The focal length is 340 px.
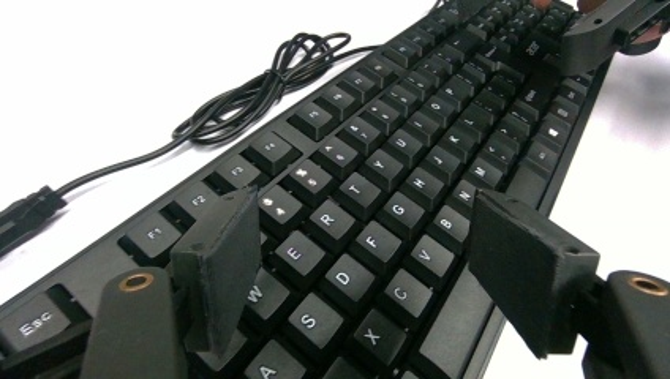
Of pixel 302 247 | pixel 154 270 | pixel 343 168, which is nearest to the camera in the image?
pixel 154 270

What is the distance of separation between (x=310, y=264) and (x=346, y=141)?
0.066 metres

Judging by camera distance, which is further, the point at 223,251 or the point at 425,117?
the point at 425,117

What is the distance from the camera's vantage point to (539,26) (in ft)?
0.898

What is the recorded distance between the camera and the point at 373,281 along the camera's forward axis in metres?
0.122

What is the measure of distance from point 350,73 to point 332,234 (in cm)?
10.4

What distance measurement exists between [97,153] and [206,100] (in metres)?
0.060

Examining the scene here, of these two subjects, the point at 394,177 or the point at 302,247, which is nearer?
the point at 302,247

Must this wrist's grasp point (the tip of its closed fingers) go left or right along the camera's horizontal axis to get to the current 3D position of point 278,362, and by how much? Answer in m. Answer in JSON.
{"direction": "left", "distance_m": 0.026}

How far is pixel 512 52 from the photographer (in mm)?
239

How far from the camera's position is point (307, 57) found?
217 mm

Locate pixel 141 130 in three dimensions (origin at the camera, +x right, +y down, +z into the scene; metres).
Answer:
(-0.096, -0.030, 0.170)

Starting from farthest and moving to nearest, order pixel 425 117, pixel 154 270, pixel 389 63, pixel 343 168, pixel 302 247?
1. pixel 389 63
2. pixel 425 117
3. pixel 343 168
4. pixel 302 247
5. pixel 154 270

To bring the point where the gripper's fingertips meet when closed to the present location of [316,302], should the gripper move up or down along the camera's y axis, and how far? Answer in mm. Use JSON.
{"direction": "down", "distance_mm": 30}

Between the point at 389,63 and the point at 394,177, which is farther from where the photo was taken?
the point at 389,63

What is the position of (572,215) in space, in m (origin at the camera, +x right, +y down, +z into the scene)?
(0.127, 0.014, 0.182)

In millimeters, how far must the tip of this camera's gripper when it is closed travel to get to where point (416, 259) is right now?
33

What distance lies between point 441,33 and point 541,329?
21.2 centimetres

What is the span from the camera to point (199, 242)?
2.64 inches

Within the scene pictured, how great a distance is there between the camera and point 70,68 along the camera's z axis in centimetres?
18.7

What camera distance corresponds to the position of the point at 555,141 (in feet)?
0.616

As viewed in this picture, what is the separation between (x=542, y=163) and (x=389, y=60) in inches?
4.05

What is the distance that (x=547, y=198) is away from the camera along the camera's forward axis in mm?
166

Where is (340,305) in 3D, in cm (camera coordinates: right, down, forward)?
(0.2, 4.0, 11.9)

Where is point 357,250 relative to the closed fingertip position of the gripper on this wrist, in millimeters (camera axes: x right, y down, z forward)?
(-1, 15, 15)

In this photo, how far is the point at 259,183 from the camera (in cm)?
13.9

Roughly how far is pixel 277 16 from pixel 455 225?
0.669 feet
